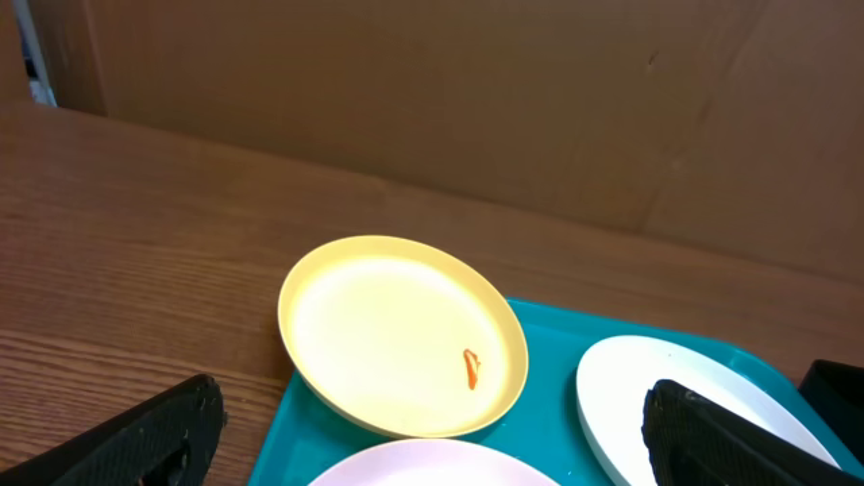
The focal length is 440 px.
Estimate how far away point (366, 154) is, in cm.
60.9
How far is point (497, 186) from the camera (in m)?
0.621
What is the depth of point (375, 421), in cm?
27.0
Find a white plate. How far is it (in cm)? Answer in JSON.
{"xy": [625, 362], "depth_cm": 36.1}
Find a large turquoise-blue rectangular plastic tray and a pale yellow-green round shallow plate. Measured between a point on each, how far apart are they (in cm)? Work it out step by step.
Large turquoise-blue rectangular plastic tray: at (313, 438), depth ≈ 25.8 cm
Pale yellow-green round shallow plate: at (402, 336), depth ≈ 33.4 cm
Difference in the image plane ≈ 6.5 cm
Depth difference = 33.4 − 25.8 = 7.6 cm
Total distance = √(difference in the image plane² + depth difference²) = √(6.5² + 7.6²) = 10.0 cm
